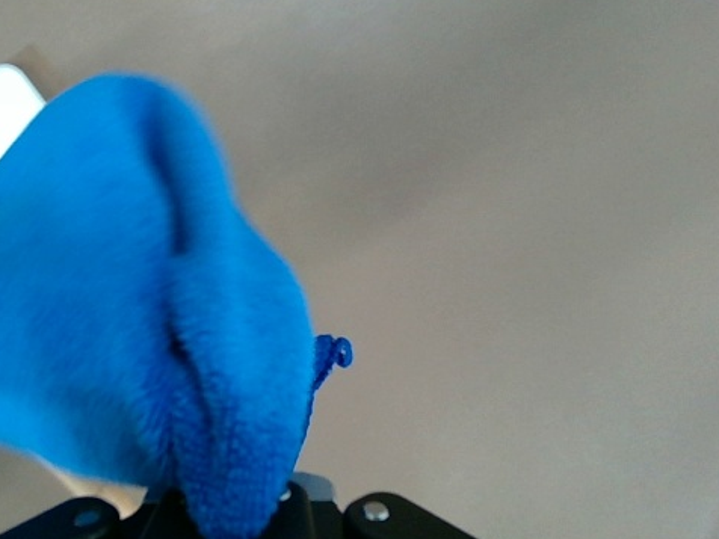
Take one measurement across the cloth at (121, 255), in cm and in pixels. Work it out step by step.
True size ≈ 10.0 cm
Endpoints: (23, 452), (195, 109)
Size in the image = √((195 − 23)² + (452 − 109)²) = 384 px
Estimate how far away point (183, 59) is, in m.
0.351
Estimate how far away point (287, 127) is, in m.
0.377
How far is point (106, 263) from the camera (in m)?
0.132
